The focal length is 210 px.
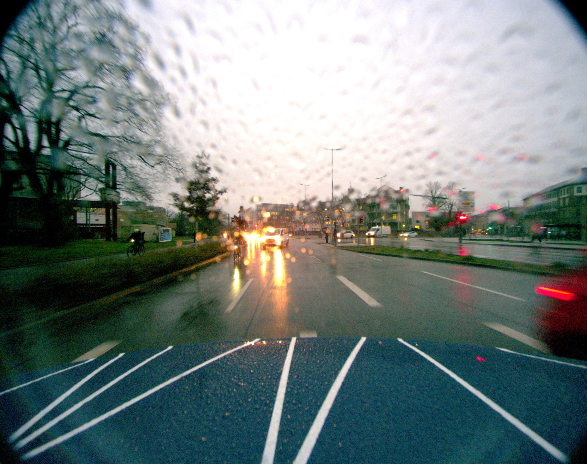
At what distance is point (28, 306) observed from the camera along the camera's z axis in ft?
14.4

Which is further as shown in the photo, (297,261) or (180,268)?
(297,261)

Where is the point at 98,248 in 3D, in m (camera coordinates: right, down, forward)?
(-15.92, 1.15, 16.69)

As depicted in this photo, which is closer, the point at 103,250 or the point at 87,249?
the point at 103,250

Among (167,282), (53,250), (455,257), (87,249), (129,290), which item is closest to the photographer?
(129,290)

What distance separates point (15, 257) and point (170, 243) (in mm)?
14157

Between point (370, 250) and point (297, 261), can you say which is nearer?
point (297, 261)

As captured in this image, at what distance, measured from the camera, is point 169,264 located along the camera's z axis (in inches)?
316

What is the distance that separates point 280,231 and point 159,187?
36.3 feet

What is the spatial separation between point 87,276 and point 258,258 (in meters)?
8.66

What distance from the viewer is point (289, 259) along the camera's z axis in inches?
495

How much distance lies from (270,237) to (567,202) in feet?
396

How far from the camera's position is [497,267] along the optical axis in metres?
7.97

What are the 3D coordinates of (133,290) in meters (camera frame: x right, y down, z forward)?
(-4.64, 1.63, 5.95)

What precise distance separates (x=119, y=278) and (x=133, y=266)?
34.7 inches

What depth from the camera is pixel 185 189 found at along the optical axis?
1163 centimetres

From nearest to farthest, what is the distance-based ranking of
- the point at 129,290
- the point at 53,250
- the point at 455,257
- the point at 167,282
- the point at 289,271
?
the point at 129,290, the point at 167,282, the point at 289,271, the point at 455,257, the point at 53,250

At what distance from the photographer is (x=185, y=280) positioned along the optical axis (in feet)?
29.3

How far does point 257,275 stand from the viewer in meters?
8.25

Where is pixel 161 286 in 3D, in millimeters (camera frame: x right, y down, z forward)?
(-4526, 1757, 6986)

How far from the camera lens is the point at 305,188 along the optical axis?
47.6 meters

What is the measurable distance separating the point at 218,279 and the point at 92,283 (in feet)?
11.3

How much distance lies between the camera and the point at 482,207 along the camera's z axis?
2341 cm
